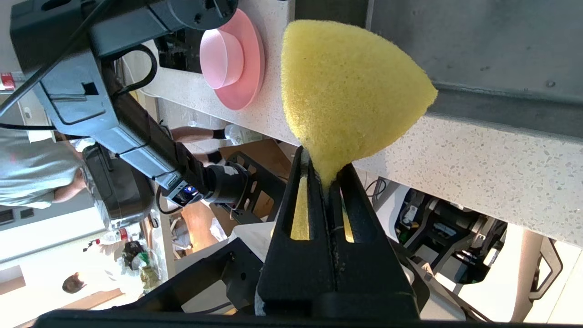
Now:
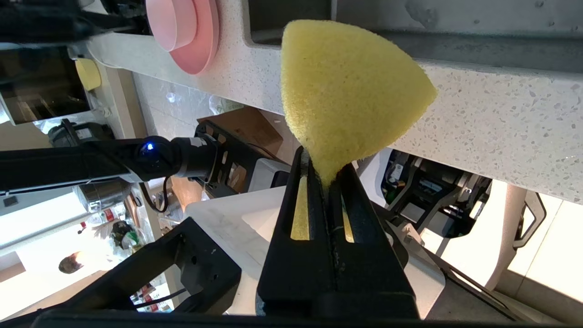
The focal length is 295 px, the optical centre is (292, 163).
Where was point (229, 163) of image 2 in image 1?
[257, 192]
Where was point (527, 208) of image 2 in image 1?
[543, 260]
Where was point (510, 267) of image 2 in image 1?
[527, 319]
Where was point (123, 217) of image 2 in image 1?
[136, 238]
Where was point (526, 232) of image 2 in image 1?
[543, 283]
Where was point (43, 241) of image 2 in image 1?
[49, 256]
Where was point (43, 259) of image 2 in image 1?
[47, 275]
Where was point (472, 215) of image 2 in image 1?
[486, 262]
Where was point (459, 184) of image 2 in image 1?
[473, 229]
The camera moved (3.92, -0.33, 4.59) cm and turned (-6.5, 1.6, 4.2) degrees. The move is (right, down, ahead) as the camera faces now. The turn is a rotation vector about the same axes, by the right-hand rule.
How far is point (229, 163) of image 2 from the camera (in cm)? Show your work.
Same point in image 1: (257, 192)
Lens distortion: small
With the camera's turn undone = (257, 192) rotated by (6.5, -1.6, -4.2) degrees = (250, 161)
Disparity in x = 250 - 229 = 21 px
Pixels from centre = 250 - 292 = -42 px
Depth = (focal length · move right - pixels from centre · move ahead) / disparity = (295 · 3.92 - (-42) · 4.59) / 21 = (1156.4 - (-192.78)) / 21 = 1349.18 / 21 = 64.2 cm
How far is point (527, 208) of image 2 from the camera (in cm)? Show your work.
Same point in image 1: (543, 260)
Lens distortion: small
With the camera's turn undone = (543, 260) rotated by (6.5, -1.6, -4.2) degrees = (528, 205)
Disparity in y = 205 - 208 = -3 px, too small to triangulate
Depth by eye ≈ 89.1 cm
